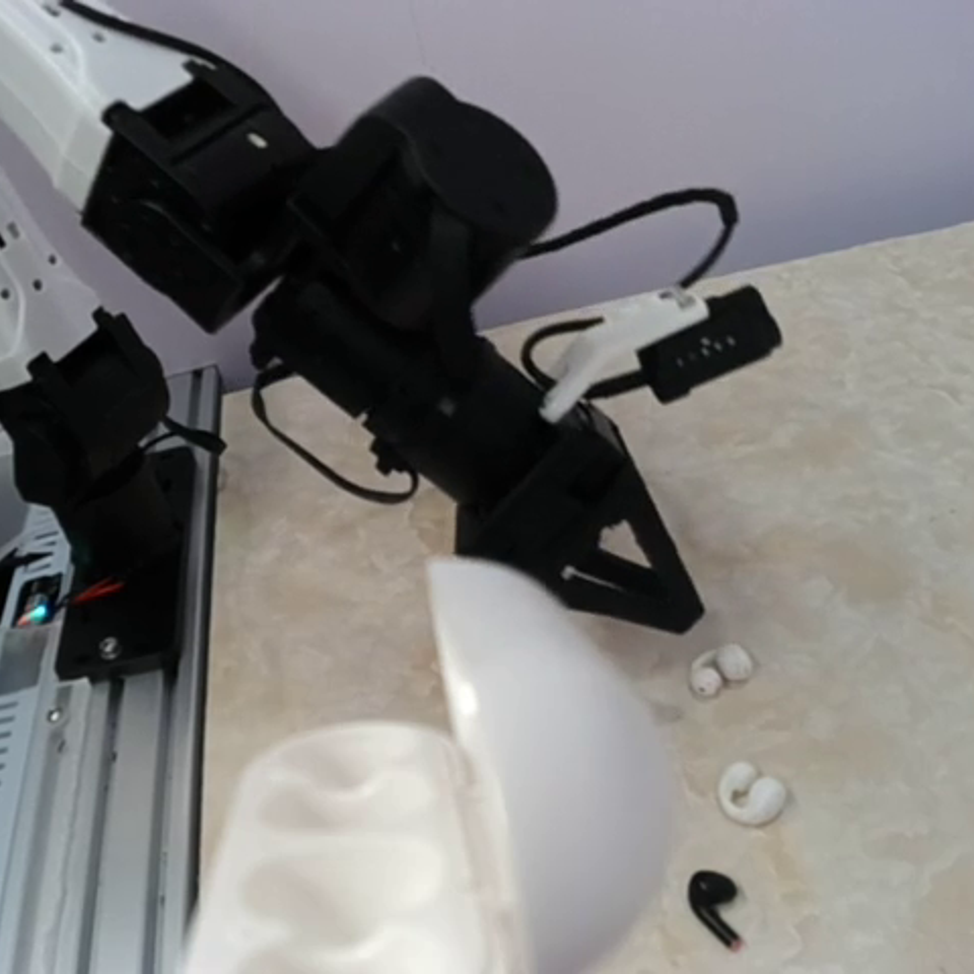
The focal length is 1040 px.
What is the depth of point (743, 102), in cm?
70.1
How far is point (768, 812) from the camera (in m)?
0.381
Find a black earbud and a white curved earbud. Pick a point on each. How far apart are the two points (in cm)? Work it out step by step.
Black earbud: pixel (713, 891), depth ≈ 35.9 cm
White curved earbud: pixel (753, 800), depth ≈ 38.3 cm
Difference across the image ≈ 3.6 cm
Depth difference = 38.3 − 35.9 = 2.4 cm
Total distance = √(difference across the image² + depth difference²) = √(3.6² + 2.4²) = 4.3 cm
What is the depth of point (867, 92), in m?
0.699
